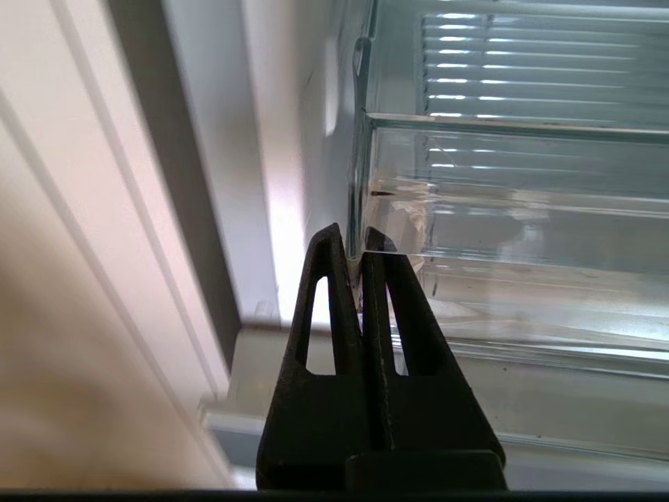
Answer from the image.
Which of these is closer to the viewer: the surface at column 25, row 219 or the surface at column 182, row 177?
The surface at column 182, row 177 is closer.
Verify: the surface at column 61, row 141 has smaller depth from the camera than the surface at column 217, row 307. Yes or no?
Yes.
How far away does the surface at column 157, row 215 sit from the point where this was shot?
The depth is 23.7 centimeters.
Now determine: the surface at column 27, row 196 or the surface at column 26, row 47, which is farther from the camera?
The surface at column 27, row 196.
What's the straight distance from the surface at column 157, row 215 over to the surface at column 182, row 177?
Looks like 3.6 centimeters.
